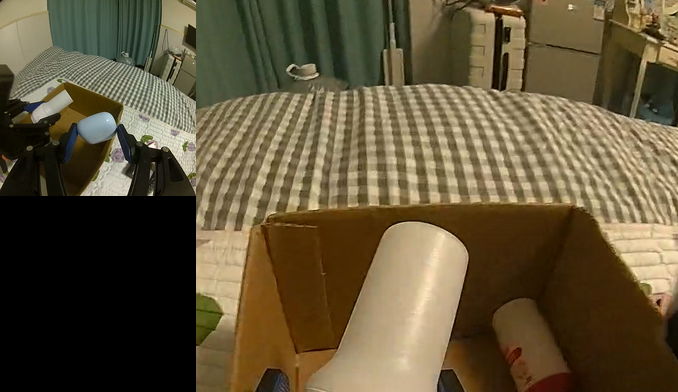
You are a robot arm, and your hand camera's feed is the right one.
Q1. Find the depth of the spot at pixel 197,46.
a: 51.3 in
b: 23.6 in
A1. a: 51.3 in

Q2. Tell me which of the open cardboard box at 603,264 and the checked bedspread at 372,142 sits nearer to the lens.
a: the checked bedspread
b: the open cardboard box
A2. b: the open cardboard box

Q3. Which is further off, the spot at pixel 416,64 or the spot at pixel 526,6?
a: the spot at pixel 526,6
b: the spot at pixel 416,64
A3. b: the spot at pixel 416,64

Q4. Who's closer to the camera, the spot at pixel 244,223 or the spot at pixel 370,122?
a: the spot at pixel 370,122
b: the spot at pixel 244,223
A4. b: the spot at pixel 244,223

